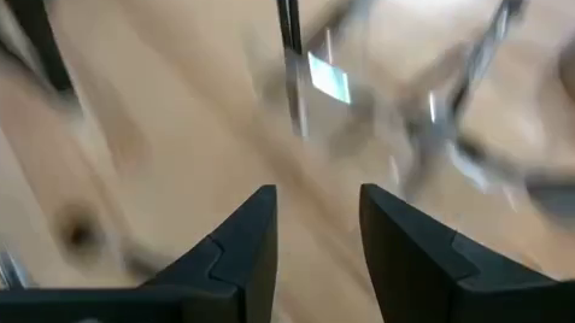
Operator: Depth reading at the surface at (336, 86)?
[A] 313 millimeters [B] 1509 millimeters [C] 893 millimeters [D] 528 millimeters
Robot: [A]
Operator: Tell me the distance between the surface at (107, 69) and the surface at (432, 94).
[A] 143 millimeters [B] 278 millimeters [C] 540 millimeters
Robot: [B]
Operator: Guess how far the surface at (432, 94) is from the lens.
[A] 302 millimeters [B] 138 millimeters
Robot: [A]
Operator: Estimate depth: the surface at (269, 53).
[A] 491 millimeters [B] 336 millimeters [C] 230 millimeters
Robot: [B]
